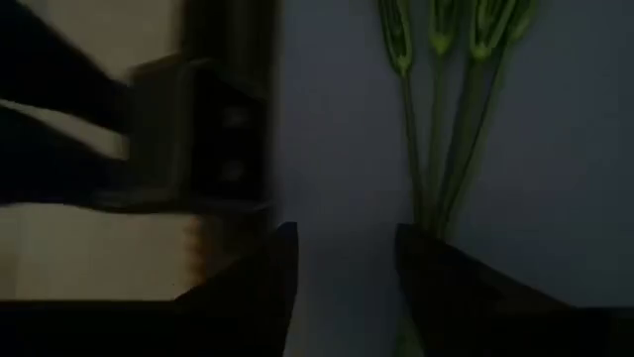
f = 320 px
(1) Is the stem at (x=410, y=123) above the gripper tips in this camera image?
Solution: yes
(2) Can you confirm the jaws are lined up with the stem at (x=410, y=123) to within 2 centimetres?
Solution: no
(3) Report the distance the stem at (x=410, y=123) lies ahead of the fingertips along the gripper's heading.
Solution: 1.9 centimetres
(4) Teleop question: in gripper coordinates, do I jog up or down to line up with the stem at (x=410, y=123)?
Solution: up
